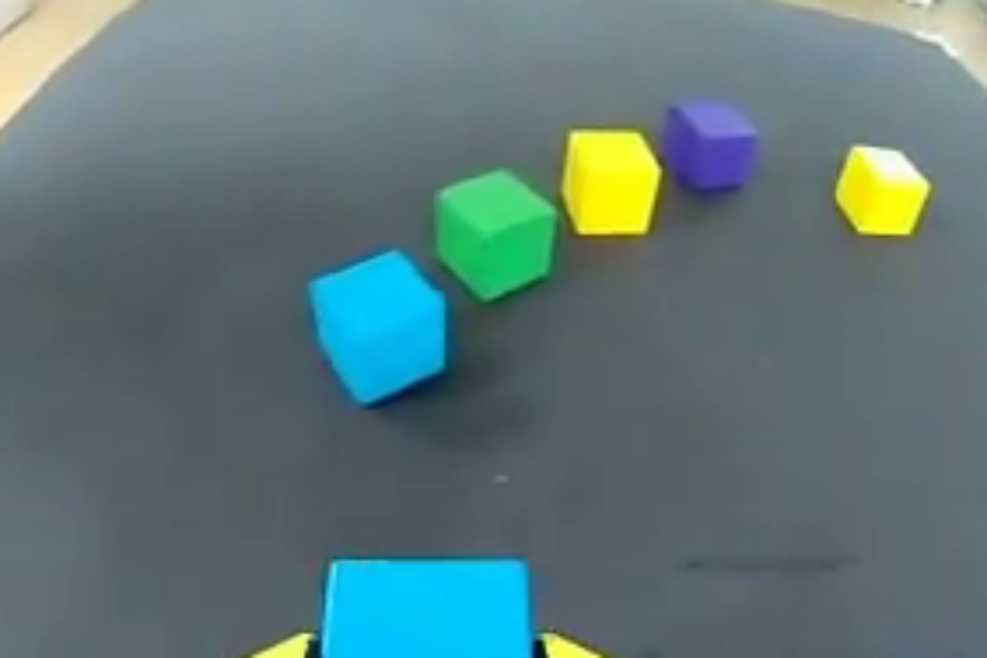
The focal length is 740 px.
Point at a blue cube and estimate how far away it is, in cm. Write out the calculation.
Pixel: (379, 316)
Edge pixels: (358, 265), (410, 387)
Apparent size = √((410 - 358)² + (387 - 265)²) = 133 px
Physical size ≈ 4.1 cm
Depth = focal length × physical size / apparent size = 740 × 4.1 / 133 = 22.8 cm
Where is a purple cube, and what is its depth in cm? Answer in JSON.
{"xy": [705, 138], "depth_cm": 29.3}
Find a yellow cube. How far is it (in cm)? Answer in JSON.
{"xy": [614, 173], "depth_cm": 27.0}
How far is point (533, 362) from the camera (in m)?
0.241
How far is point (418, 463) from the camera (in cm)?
21.4
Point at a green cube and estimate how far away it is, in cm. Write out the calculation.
Pixel: (495, 225)
Edge pixels: (439, 257), (555, 207)
Apparent size = √((555 - 439)² + (257 - 207)²) = 126 px
Physical size ≈ 4.5 cm
Depth = focal length × physical size / apparent size = 740 × 4.5 / 126 = 26.4 cm
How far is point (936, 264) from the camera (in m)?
0.288
